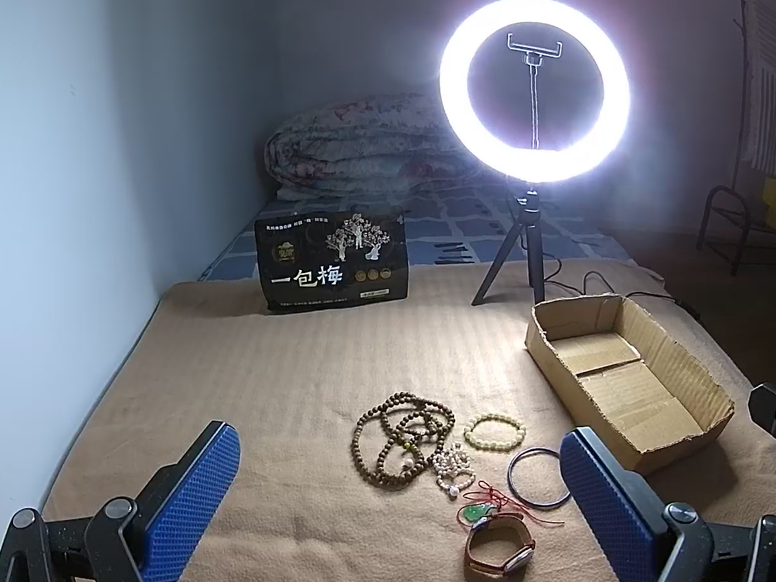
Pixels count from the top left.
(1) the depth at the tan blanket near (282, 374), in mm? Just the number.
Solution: 486
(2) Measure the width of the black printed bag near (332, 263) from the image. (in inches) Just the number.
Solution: 5.9
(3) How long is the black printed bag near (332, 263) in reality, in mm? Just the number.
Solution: 236
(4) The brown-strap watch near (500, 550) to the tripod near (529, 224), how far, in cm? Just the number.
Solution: 42.8
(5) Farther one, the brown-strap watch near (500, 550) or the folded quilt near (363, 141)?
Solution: folded quilt
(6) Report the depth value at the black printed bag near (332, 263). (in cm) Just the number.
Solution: 59.3
